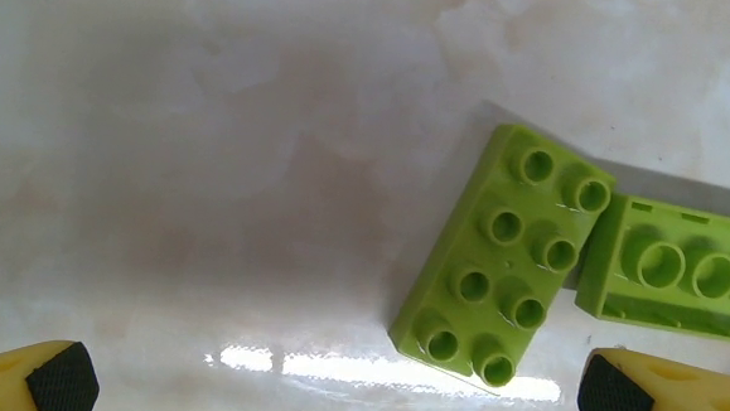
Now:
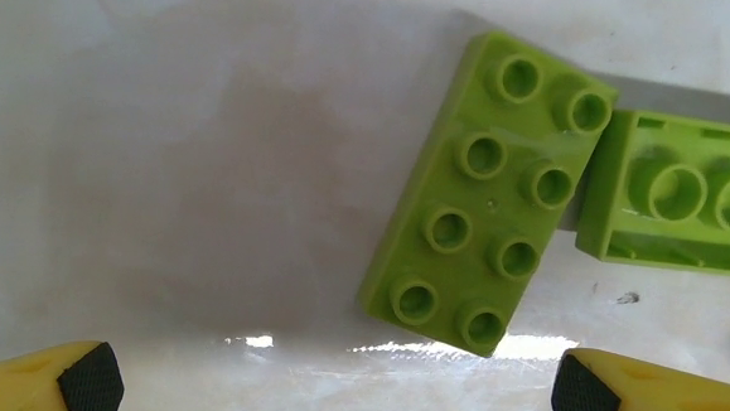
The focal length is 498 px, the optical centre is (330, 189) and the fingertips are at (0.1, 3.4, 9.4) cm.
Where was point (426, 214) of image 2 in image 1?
[455, 271]
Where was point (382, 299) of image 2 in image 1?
[413, 340]
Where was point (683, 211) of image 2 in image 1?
[666, 280]
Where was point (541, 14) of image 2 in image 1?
[555, 109]
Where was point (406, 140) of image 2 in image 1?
[439, 206]
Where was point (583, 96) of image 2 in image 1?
[588, 182]
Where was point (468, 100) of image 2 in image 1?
[494, 179]
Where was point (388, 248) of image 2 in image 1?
[421, 298]
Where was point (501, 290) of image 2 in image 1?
[512, 338]
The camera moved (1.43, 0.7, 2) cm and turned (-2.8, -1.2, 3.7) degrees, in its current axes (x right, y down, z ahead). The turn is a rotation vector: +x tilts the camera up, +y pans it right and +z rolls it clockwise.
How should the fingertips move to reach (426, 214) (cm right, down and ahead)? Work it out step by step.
Match in image 1: (455, 271)
Lens distortion: small
Without the rotation = (455, 271) rotated by (2.8, 1.2, -3.7) degrees = (470, 238)
Disparity in x = 470 - 426 = 44 px
Pixels from centre = 470 - 330 = 140 px
Depth = (focal length * move right - pixels from centre * move ahead) / disparity = (498 * 1.43 - 140 * 2) / 44 = (712.14 - 280) / 44 = 432.14 / 44 = 9.8 cm
Right of the camera = (x - centre x) * depth / focal length = (426 - 330) * 9.8 / 498 = 1.9 cm
Down from the camera = (y - centre y) * depth / focal length = (214 - 189) * 9.8 / 498 = 0.5 cm
Offset = (right, down, depth) - fingertips = (1.9, 0.5, 9.8) - (0.1, 3.4, 9.4) = (1.8, -2.9, 0.4) cm
Would the fingertips close on that exact spot? no
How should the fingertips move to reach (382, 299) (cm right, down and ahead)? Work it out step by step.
Match in image 1: (413, 340)
Lens distortion: small
Without the rotation = (413, 340) rotated by (2.8, 1.2, -3.7) degrees = (431, 308)
Disparity in x = 431 - 382 = 49 px
Pixels from centre = 431 - 330 = 101 px
Depth = (focal length * move right - pixels from centre * move ahead) / disparity = (498 * 1.43 - 101 * 2) / 49 = (712.14 - 202) / 49 = 510.14 / 49 = 10.4 cm
Right of the camera = (x - centre x) * depth / focal length = (382 - 330) * 10.4 / 498 = 1.1 cm
Down from the camera = (y - centre y) * depth / focal length = (299 - 189) * 10.4 / 498 = 2.3 cm
Offset = (right, down, depth) - fingertips = (1.1, 2.3, 10.4) - (0.1, 3.4, 9.4) = (1.0, -1.1, 1.0) cm
Would the fingertips close on that exact spot? maybe
